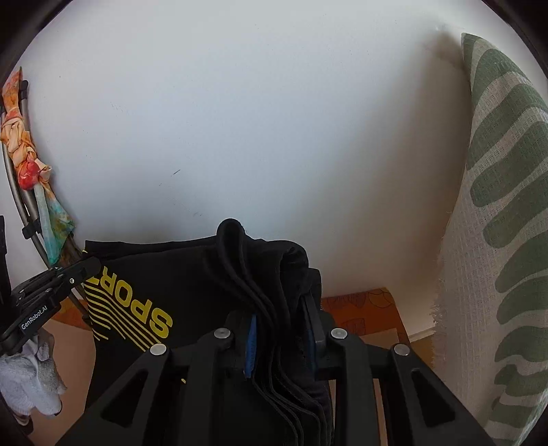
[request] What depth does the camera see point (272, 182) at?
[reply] 8 inches
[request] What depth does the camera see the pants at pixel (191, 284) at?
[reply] 6 inches
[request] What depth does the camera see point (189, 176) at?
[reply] 7 inches
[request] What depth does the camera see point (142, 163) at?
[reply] 7 inches
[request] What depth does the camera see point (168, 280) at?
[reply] 7 inches
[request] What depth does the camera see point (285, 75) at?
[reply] 5 inches
